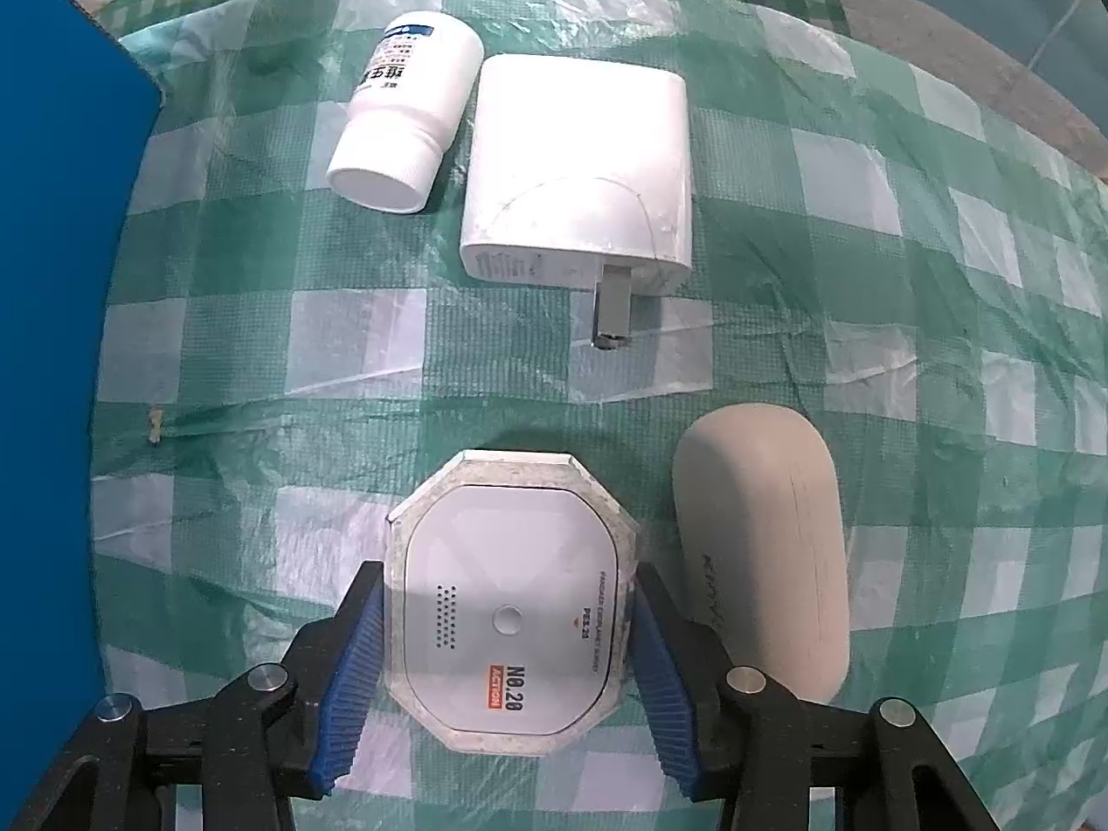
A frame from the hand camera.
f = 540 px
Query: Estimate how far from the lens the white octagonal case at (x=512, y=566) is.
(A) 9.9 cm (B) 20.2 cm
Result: A
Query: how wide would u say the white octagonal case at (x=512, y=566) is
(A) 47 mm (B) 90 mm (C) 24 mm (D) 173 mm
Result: A
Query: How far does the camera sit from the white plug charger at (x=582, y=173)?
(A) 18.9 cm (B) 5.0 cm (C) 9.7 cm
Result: C
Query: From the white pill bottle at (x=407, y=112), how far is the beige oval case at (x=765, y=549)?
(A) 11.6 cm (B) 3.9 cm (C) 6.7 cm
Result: A
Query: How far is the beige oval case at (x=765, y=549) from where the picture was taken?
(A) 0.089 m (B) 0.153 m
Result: A
